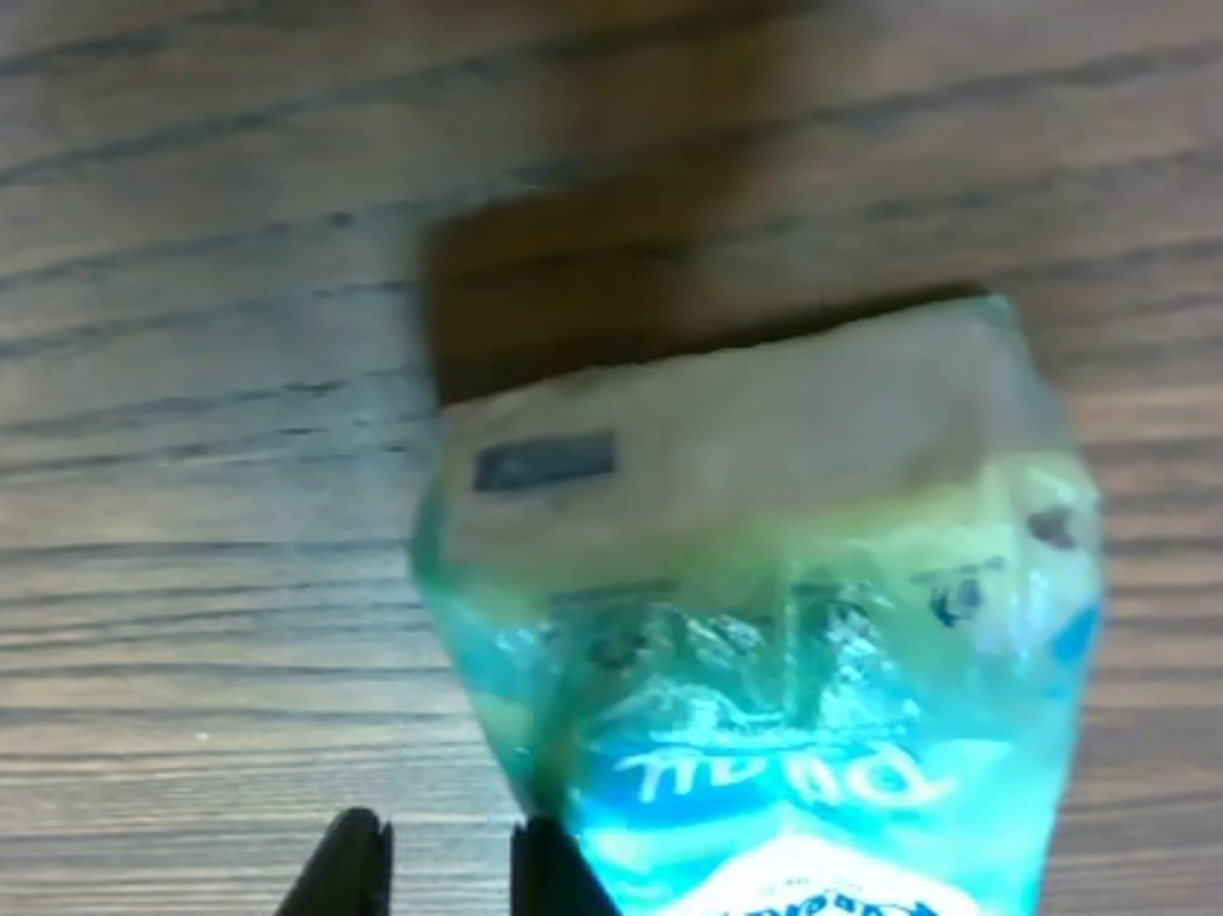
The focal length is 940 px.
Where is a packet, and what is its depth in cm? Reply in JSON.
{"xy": [778, 668], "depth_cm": 7.3}
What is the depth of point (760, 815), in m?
0.088
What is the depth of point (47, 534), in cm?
10.7
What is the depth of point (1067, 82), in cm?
7.1
